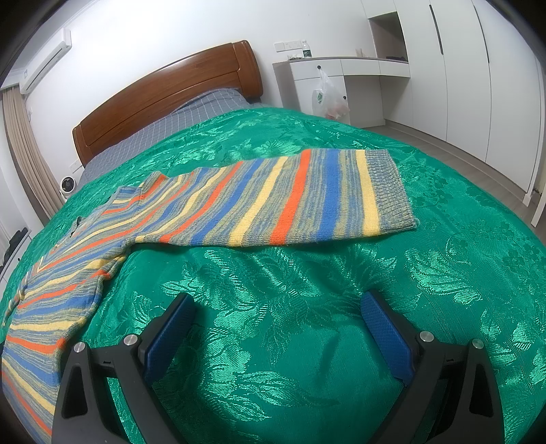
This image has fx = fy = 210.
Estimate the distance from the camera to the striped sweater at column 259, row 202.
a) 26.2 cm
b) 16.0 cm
b) 16.0 cm
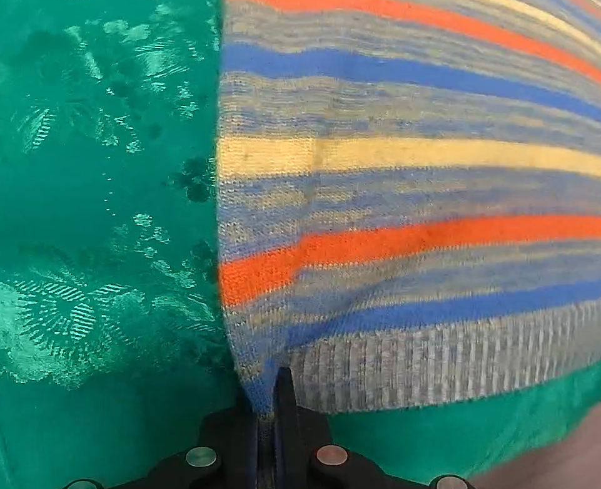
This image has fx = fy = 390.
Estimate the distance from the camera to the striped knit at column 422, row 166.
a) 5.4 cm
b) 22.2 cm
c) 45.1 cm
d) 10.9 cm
d) 10.9 cm
